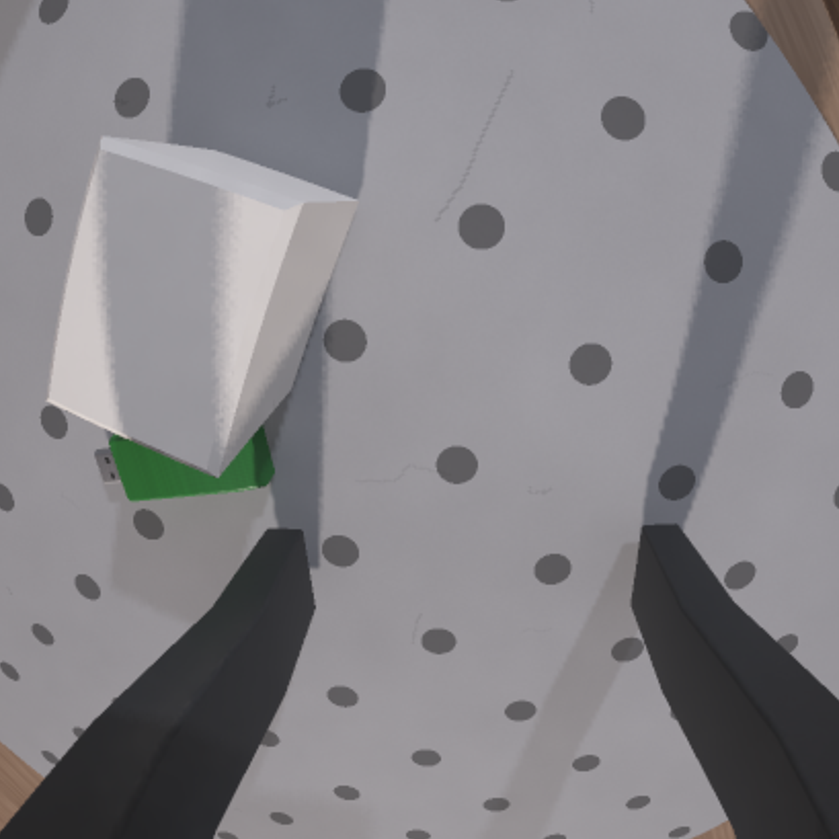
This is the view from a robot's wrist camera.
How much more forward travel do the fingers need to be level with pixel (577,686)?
0.6 centimeters
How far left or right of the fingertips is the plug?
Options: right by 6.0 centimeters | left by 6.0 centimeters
left by 6.0 centimeters
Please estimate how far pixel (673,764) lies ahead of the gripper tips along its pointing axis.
0.7 centimeters
